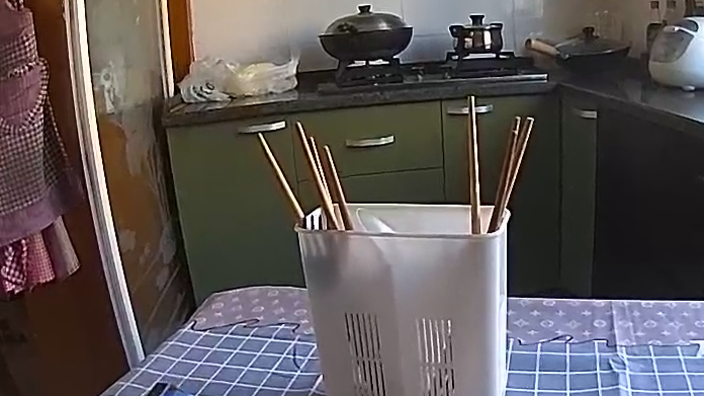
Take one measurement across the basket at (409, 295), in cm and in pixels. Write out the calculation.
Actual size ≈ 14.3 cm
Edge pixels: (311, 315), (506, 316)
Apparent size = √((506 − 311)² + (316 − 315)²) = 195 px
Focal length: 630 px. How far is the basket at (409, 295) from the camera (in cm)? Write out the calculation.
Distance = focal length × actual size / apparent size = 630 × 14.3 / 195 = 46.2 cm
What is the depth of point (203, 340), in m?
0.611
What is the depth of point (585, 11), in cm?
249.3
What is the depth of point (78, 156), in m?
1.262
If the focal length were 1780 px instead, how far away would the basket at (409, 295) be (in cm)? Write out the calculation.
Distance = focal length × actual size / apparent size = 1780 × 14.3 / 195 = 130.5 cm
